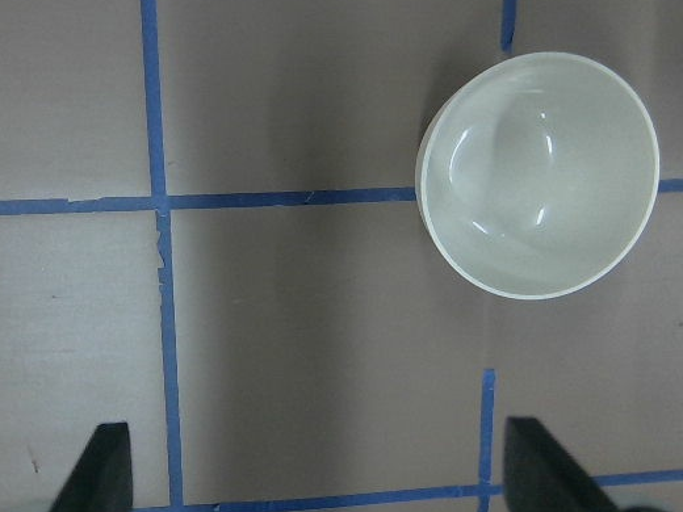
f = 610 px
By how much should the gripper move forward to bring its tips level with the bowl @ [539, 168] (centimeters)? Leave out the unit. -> 28.4
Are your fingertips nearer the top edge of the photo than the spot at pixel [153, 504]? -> yes
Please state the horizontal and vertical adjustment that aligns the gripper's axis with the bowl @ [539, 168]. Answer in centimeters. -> right 18.0 and up 5.8
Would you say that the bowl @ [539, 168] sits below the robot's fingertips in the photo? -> no
